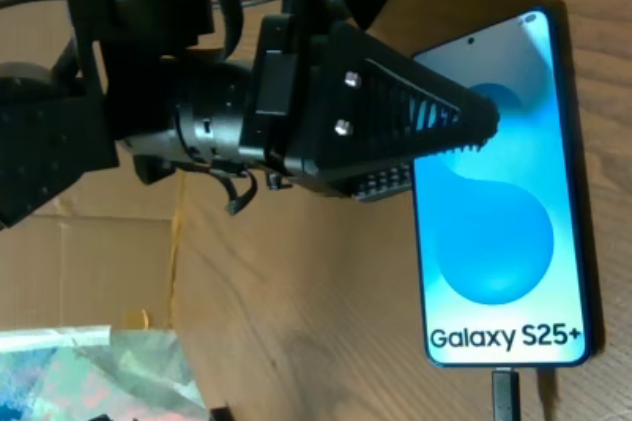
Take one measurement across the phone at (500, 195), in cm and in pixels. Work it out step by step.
Real span ≈ 15.7 cm
Opposite edges: (488, 28), (514, 366)
Span in the image = √((514 - 488)² + (366 - 28)²) = 339 px
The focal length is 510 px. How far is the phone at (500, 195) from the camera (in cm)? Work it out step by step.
Distance = focal length · real span / span in the image = 510 · 15.7 / 339 = 23.6 cm
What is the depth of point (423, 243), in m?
0.26
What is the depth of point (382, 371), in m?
0.34
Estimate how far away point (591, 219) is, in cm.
21.1
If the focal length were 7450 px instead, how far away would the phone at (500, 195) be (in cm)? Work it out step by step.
Distance = focal length · real span / span in the image = 7450 · 15.7 / 339 = 345.0 cm
